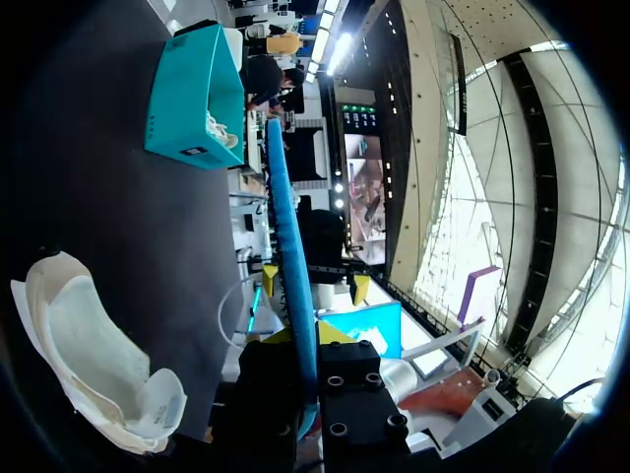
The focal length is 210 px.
Is the spot at x=414, y=321 nearer than 7 m to the camera or not? Answer yes or no. Yes
Find the depth of the spot at x=177, y=352. (Unit: meters) Number only. 0.33
The spot at x=377, y=252: more than 13 m from the lens or not? Answer yes or no. No
How far is it from the spot at x=396, y=89 over to the spot at x=377, y=252? (Unit: meters) Number only. 5.52
